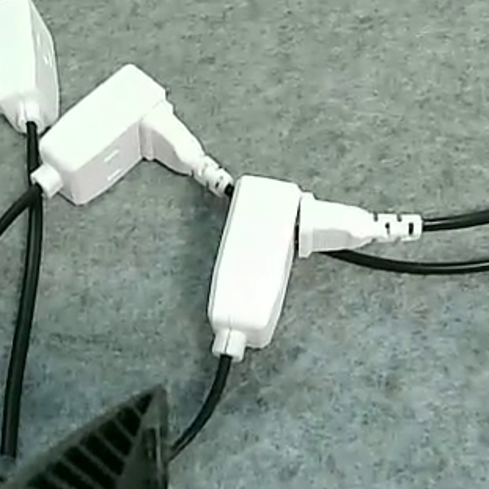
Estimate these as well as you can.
[request] Starting a slow downward pan at the top of the picture, which would a viewer see before the other: the plug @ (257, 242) or the white connector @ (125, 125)? Answer in JSON.
[reply] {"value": "the white connector"}
[request] If this photo were flipped top-to-bottom, which side of the plug would the white connector be on: left or right? Answer in JSON.
[reply] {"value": "left"}
[request] Pushing the white connector rightward: does that bring it nearer the image centre? Answer in JSON.
[reply] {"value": "yes"}
